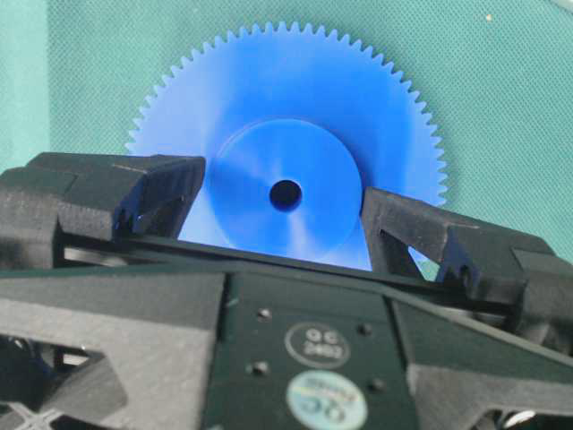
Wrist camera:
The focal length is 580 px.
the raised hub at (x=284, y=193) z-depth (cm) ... 18
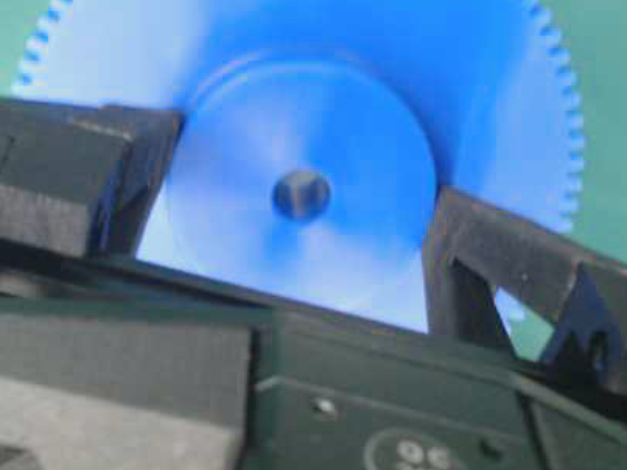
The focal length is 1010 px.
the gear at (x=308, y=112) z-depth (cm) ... 17
